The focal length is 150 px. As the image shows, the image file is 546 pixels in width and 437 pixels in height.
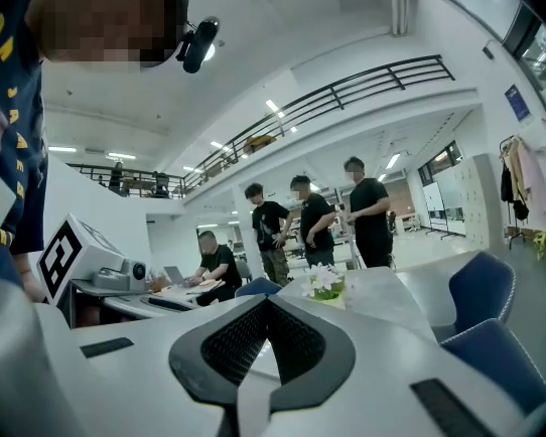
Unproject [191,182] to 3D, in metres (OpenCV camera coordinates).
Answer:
(-2.594, -1.165, 4.449)

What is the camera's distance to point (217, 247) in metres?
1.750

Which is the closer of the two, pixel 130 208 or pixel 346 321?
pixel 346 321

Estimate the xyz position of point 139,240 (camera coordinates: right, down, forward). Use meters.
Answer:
(-2.348, 0.368, 2.122)

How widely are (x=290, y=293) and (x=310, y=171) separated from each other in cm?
355.6

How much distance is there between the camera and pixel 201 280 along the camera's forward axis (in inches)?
52.42

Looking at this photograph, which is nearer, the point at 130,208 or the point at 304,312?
the point at 304,312

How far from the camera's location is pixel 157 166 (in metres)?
5.045

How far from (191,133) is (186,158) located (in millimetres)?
1325

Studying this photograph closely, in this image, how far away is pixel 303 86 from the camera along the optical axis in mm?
2774

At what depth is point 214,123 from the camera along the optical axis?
3.900 meters

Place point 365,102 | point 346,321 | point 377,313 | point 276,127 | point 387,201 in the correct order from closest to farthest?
point 346,321 < point 377,313 < point 387,201 < point 365,102 < point 276,127

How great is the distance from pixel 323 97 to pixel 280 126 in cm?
106.4

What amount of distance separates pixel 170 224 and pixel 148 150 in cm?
310.1

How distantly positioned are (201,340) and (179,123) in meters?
5.977

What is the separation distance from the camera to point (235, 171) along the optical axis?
3285mm

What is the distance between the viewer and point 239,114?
3990 mm

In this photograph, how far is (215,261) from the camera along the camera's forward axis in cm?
165.0

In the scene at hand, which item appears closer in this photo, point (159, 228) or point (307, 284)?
point (307, 284)

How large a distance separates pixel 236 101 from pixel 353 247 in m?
4.457

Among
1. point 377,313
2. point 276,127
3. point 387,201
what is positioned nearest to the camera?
point 377,313

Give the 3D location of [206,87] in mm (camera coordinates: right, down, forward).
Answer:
(-1753, -3551, 3137)

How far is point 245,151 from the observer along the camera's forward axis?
361.1cm
